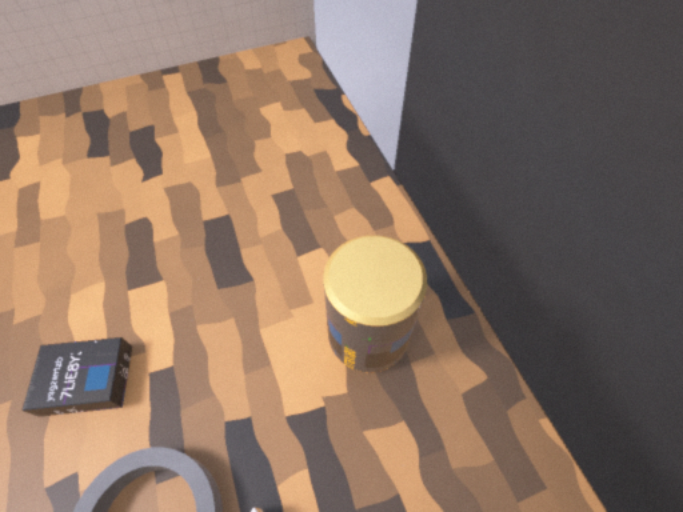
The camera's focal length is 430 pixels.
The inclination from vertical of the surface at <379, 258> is 90 degrees.
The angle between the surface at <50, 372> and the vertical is 90 degrees.
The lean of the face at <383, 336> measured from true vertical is 0 degrees.
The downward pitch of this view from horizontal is 57 degrees.
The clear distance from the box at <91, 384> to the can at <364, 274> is 17.8 centimeters.
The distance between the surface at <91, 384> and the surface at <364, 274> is 24.2 centimeters.
